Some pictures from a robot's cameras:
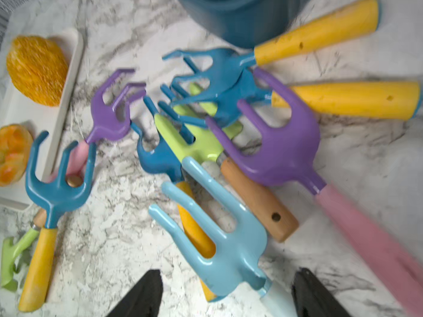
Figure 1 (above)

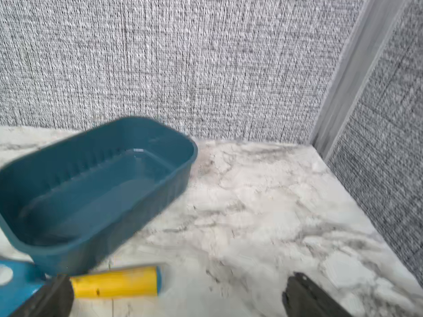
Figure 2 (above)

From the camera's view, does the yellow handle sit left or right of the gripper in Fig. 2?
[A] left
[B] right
[A]

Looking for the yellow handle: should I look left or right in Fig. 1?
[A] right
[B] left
[A]

